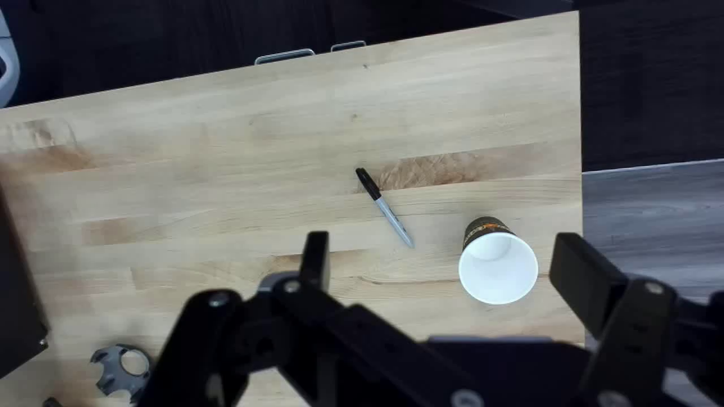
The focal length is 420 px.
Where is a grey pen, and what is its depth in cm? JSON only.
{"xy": [373, 190], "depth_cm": 57.7}
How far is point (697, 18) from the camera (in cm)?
117.4
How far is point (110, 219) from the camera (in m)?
0.670
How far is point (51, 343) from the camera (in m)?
0.764
